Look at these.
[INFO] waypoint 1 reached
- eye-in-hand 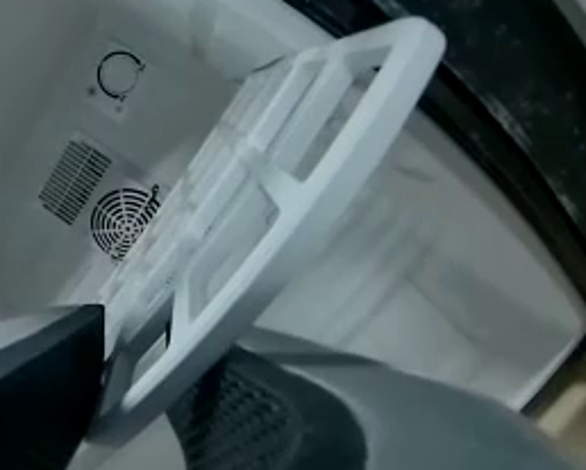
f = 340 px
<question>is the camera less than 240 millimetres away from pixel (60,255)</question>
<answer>No.</answer>
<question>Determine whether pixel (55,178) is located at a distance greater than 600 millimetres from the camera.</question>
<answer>No.</answer>
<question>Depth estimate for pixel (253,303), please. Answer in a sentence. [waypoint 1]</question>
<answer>I'd say 77 millimetres.</answer>
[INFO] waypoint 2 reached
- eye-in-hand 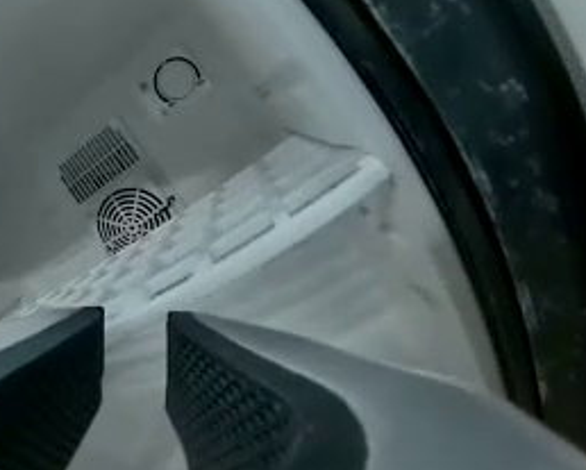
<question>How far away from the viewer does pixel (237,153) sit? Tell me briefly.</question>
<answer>Close to 311 millimetres.</answer>
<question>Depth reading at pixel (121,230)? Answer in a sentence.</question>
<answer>I'd say 316 millimetres.</answer>
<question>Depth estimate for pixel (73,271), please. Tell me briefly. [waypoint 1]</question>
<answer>Roughly 325 millimetres from the viewpoint.</answer>
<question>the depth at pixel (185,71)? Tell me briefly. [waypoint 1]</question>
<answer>274 millimetres, roughly.</answer>
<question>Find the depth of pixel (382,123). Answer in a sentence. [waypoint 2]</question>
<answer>It's roughly 124 millimetres from the lens.</answer>
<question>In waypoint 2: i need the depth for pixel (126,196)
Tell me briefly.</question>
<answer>About 308 millimetres.</answer>
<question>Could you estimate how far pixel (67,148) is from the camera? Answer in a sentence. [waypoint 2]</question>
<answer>That's 286 millimetres.</answer>
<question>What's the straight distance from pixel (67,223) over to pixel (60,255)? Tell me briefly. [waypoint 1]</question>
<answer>Close to 41 millimetres.</answer>
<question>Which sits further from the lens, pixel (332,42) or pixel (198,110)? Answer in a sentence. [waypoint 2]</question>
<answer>Pixel (198,110) sits farther back.</answer>
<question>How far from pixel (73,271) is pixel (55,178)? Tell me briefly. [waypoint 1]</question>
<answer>About 108 millimetres.</answer>
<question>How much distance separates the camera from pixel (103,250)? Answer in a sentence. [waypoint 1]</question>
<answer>It's 322 millimetres away.</answer>
